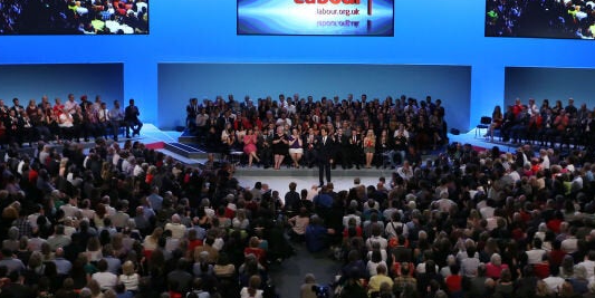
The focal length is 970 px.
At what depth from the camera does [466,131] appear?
2430 centimetres

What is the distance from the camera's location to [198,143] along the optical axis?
2174 centimetres

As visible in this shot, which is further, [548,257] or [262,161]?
[262,161]

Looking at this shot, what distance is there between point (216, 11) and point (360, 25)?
3.49 m

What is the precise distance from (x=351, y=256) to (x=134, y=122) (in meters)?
12.1

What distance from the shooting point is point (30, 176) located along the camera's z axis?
1518 cm

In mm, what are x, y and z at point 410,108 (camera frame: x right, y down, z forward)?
(2513, -896, 21573)

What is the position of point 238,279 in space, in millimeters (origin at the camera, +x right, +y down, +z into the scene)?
(-659, 1455, 10806)

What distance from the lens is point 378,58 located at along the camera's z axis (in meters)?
23.7

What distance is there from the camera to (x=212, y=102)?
75.4 feet

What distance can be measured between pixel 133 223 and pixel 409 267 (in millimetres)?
3805

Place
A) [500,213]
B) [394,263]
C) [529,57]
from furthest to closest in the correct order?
1. [529,57]
2. [500,213]
3. [394,263]

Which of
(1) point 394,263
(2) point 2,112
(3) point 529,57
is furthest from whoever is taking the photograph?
(3) point 529,57

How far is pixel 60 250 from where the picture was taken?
1078 cm

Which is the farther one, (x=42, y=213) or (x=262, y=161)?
(x=262, y=161)

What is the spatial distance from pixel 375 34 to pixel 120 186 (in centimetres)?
1059

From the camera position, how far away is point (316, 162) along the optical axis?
66.3ft

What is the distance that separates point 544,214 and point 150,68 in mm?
13193

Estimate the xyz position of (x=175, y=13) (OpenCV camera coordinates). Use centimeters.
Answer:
(-294, -326, 2350)

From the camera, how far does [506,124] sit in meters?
21.6

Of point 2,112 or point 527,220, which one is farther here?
point 2,112

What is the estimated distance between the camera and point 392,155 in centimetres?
2024

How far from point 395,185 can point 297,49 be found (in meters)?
8.74
